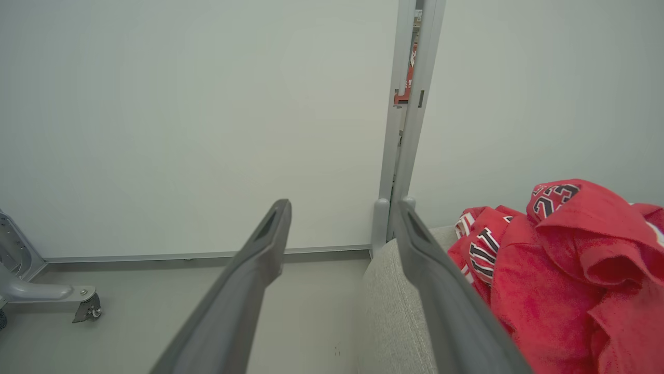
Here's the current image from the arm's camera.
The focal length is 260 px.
Check whether the distance from the camera to point (207, 62) is below 0.2 metres. no
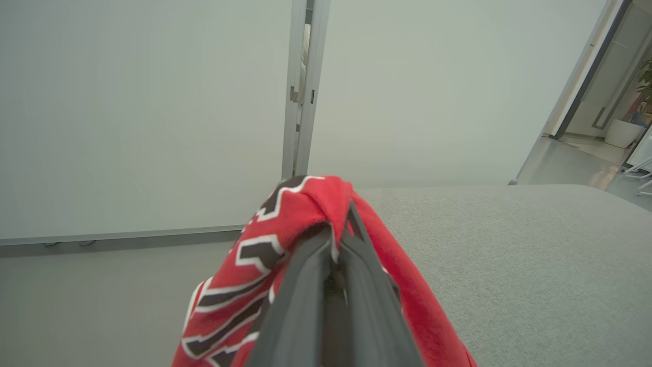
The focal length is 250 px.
Check whether the distance from the camera to point (261, 237) is below 0.049 metres. no
